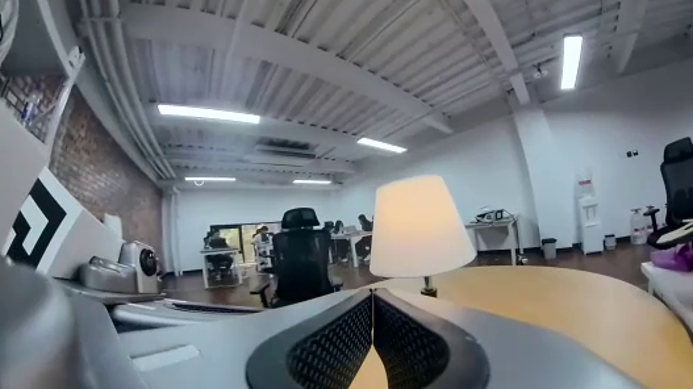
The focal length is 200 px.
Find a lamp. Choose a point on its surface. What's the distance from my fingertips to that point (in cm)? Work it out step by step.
Where the fingertips would meet: pixel (359, 283), depth ≈ 10.7 cm
Lamp: pixel (420, 229), depth ≈ 32.2 cm
Forward = object depth - fingertip depth = 32.2 - 10.7 = 21.5 cm
Right of the fingertips ≈ 8.7 cm
Down from the fingertips ≈ 1.2 cm
Straight-line distance = √(forward² + right² + down²) = √(21.5² + 8.7² + 1.2²) = 23.2 cm
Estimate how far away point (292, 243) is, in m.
1.549
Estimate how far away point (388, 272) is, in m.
0.328
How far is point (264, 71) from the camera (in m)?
2.092
